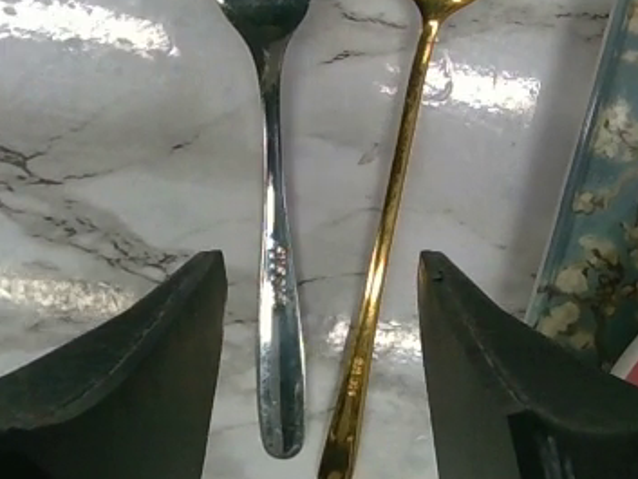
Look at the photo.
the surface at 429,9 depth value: 7.3 inches
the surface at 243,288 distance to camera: 8.6 inches
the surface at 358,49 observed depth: 7.8 inches
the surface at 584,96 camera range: 8.0 inches
